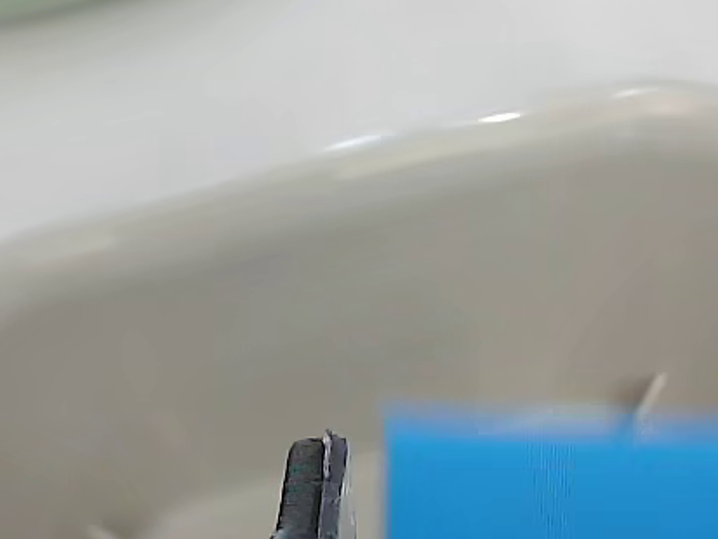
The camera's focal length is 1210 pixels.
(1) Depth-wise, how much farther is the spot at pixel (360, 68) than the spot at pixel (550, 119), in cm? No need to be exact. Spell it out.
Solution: ten centimetres
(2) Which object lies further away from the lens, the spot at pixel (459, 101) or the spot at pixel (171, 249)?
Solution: the spot at pixel (459, 101)
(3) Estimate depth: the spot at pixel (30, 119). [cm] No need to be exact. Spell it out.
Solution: thirty-two centimetres
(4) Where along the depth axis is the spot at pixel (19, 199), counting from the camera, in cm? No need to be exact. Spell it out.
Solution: thirty-one centimetres
